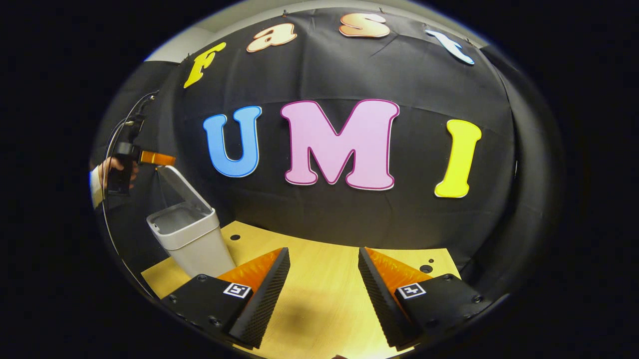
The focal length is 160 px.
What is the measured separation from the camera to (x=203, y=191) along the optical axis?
31.96 inches

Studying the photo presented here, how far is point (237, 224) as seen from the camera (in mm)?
866

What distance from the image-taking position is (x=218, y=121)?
56.5cm

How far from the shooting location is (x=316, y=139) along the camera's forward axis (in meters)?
0.503

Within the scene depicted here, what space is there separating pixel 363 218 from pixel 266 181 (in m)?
0.424

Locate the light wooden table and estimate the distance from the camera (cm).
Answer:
[324, 259], 60.3 cm

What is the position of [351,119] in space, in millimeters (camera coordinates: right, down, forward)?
(87, -224, 448)

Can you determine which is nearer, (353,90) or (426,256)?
(353,90)

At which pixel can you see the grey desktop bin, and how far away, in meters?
(192, 244), 0.303 meters

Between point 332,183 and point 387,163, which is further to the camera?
point 332,183

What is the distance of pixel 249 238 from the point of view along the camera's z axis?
0.745 meters

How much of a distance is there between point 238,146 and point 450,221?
0.958 m

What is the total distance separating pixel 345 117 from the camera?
1.488ft

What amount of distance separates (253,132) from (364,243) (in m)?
0.698

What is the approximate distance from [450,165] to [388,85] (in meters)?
0.359

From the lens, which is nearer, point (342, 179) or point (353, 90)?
point (353, 90)

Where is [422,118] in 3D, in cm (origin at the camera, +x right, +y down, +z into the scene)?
(30.9, -22.9, 38.7)

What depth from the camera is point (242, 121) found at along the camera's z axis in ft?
1.770

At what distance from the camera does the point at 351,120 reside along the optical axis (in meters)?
0.449

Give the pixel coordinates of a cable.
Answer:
(109, 149)
